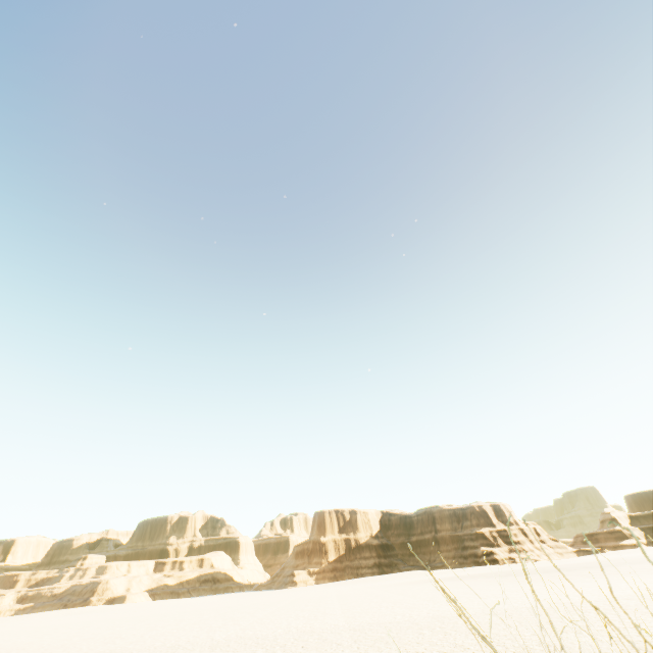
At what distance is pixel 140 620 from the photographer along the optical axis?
2188 cm

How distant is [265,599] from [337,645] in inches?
1436

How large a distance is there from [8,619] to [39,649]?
6527cm

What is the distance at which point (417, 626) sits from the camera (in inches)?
319

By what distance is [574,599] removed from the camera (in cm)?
995

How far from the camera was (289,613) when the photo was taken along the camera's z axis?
50.5ft

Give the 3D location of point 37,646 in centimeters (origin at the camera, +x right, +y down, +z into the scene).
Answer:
(-1153, 1275, 1302)

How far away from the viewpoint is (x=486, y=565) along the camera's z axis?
67500 mm

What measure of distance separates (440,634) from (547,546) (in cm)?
9625

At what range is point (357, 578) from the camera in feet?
234

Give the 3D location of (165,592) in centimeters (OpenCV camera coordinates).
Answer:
(-3381, 5592, 6869)

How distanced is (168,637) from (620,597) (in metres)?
14.4

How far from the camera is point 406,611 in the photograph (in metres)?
11.4

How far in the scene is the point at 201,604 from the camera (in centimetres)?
4050

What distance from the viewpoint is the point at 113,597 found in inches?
2488

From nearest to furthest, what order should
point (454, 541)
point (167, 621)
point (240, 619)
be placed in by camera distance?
point (240, 619) < point (167, 621) < point (454, 541)

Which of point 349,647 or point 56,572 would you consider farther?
point 56,572

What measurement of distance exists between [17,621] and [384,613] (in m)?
70.0

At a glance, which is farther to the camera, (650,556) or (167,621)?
(650,556)

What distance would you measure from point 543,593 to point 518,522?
8530 cm

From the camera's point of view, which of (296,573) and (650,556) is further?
(296,573)

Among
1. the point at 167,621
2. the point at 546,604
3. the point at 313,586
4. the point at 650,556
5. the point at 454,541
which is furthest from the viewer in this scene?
the point at 454,541

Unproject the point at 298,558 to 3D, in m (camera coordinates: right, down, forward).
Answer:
(-6.42, 53.14, 74.75)
